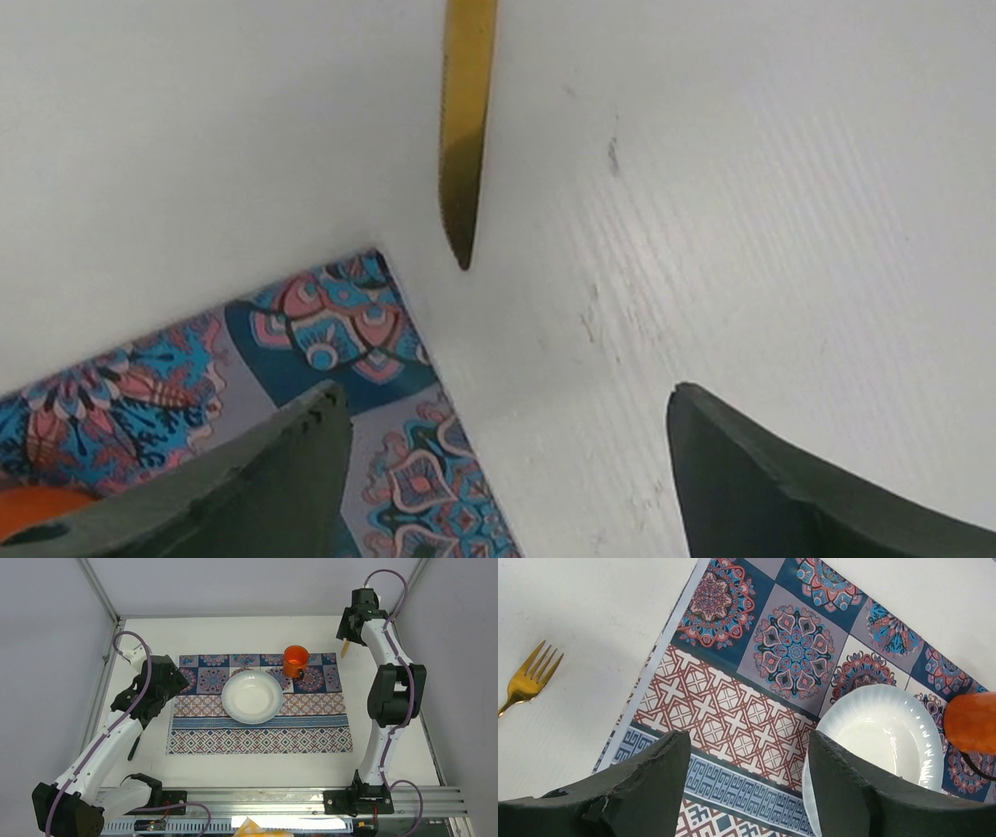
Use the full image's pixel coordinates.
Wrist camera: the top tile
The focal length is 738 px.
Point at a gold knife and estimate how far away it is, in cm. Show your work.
Location: (468, 80)
Opposite edges: (443, 57), (492, 61)
Apparent size = sqrt((492 - 443)**2 + (61 - 57)**2) = 49 px
Physical size ~ 1.6 cm
Distance from the camera = focal length * physical size / apparent size = 738 * 1.6 / 49 = 24.1 cm
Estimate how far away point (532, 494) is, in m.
0.271
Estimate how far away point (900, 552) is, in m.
0.065
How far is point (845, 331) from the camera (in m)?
0.264
